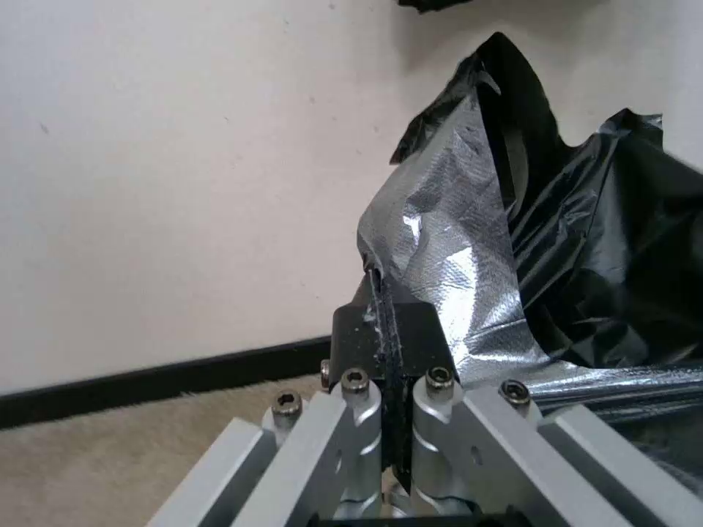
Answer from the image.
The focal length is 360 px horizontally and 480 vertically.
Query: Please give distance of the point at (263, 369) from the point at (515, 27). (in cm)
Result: 49.7 cm.
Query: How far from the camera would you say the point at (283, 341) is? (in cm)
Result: 56.2 cm.
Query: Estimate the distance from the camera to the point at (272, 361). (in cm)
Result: 57.6 cm.
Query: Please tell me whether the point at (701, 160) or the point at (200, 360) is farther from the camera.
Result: The point at (200, 360).
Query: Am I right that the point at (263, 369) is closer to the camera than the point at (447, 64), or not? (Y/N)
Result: N.
